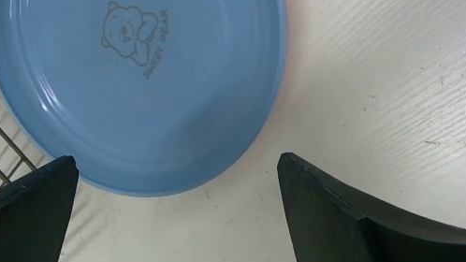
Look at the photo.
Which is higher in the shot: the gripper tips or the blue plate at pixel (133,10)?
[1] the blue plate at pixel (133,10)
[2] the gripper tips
1
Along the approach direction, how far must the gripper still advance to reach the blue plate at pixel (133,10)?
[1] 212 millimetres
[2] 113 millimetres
2
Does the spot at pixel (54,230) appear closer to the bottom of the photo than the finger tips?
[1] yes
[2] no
1
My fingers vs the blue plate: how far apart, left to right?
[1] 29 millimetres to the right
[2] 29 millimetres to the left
2
